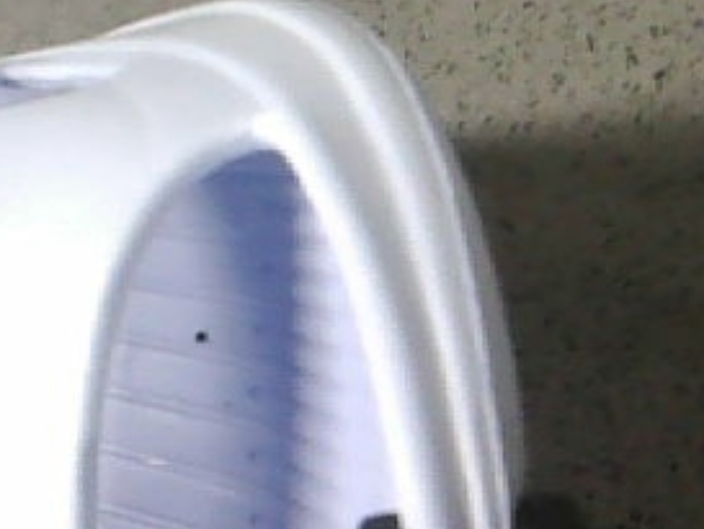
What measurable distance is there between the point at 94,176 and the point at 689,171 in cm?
16.8

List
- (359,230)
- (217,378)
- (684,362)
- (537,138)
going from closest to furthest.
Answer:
(359,230), (217,378), (684,362), (537,138)

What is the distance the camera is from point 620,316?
0.267 m

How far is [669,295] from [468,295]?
161mm

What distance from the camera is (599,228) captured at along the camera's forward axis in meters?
0.279

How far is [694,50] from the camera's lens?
275mm

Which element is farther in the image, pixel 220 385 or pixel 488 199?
pixel 488 199

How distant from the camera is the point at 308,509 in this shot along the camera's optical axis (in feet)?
0.493

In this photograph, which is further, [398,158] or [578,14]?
[578,14]

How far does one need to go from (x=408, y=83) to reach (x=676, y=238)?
0.154 meters

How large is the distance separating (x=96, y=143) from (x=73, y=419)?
1.16 inches

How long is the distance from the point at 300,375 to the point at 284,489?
0.014m

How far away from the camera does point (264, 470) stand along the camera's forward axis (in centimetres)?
15.4

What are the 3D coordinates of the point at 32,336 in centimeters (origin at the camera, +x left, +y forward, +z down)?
(3.0, 12.5, 0.7)

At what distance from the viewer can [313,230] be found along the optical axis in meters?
0.148

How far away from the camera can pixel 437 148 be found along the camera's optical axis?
0.382 feet

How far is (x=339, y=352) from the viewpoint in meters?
0.148

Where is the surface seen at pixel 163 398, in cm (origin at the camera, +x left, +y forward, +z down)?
(2.3, 15.8, 1.6)

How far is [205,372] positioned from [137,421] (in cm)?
1.1

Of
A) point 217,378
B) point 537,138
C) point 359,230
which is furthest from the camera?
point 537,138

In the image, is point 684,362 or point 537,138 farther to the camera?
point 537,138

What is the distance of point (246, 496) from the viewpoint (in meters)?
0.155

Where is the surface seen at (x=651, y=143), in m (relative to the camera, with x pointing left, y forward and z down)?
(-0.067, 0.276, -0.027)
